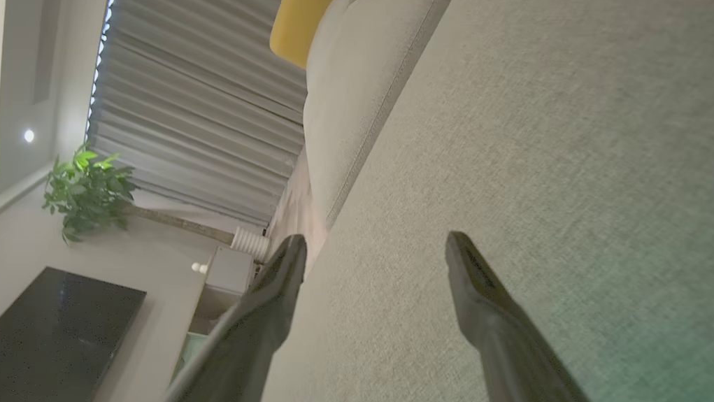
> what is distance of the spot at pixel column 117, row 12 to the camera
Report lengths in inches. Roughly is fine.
~124 inches
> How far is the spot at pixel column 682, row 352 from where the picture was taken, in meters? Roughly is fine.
~0.09 meters
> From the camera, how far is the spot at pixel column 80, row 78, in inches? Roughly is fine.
~129 inches
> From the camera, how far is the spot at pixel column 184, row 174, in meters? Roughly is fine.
~3.90 meters
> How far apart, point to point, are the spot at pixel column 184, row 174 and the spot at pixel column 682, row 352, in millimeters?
~4315 millimeters
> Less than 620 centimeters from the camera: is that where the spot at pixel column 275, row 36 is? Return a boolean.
True
